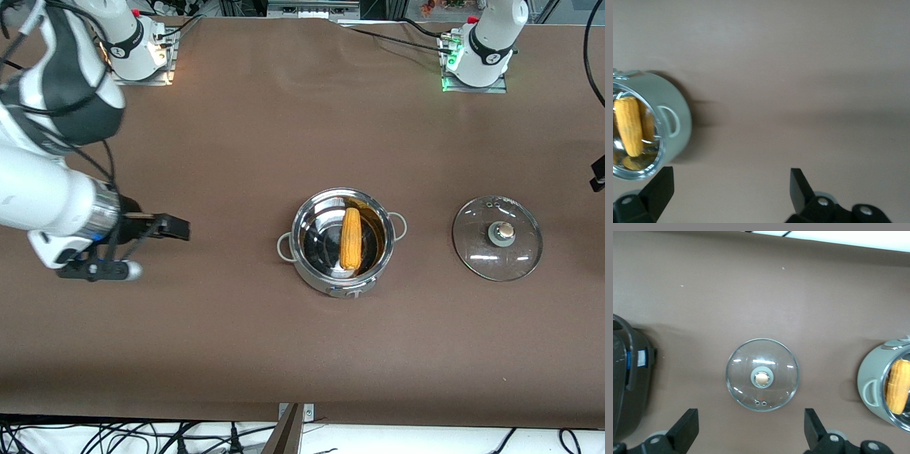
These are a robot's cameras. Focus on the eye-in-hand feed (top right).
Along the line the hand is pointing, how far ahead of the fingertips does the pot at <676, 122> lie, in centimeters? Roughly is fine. 29 centimeters from the fingertips.
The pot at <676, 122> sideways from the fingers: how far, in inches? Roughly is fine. About 6 inches left.
